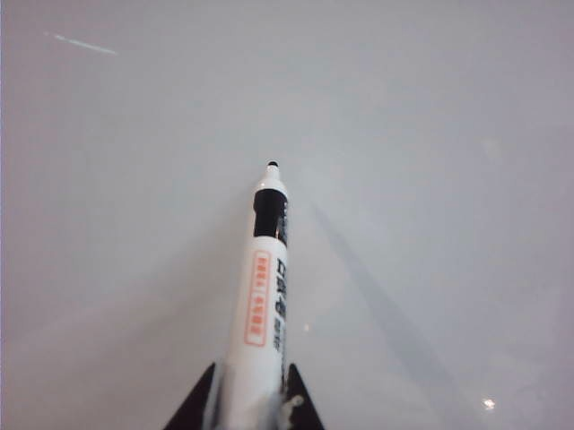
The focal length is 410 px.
point (x=65, y=47) depth from viewpoint - 223 millimetres.
point (x=147, y=75) distance to camera - 211 millimetres.
point (x=11, y=32) observed depth - 226 millimetres.
depth at point (x=16, y=41) - 226 millimetres.
spatial distance point (x=65, y=47) to point (x=147, y=75) - 54 millimetres.
